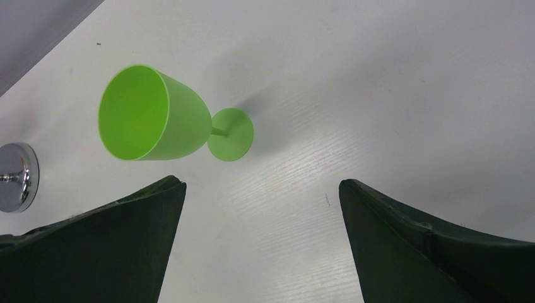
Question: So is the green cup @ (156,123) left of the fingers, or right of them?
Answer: left

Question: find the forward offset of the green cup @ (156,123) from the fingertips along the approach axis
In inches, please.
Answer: 4.9

